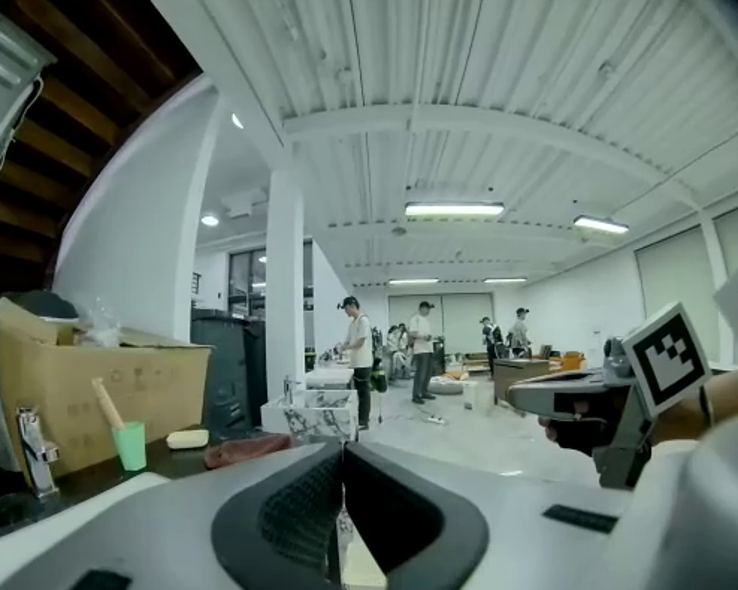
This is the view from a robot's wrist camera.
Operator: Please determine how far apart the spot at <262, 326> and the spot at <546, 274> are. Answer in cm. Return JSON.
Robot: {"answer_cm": 617.3}
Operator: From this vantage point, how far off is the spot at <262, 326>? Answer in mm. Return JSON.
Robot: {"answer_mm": 1717}
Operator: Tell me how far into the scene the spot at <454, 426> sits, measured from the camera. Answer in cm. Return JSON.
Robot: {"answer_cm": 250.7}
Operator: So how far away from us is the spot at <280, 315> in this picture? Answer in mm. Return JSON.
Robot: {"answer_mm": 1583}
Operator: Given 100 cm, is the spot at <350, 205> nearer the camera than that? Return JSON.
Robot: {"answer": false}
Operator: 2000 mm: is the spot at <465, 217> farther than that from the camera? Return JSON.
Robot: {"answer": true}
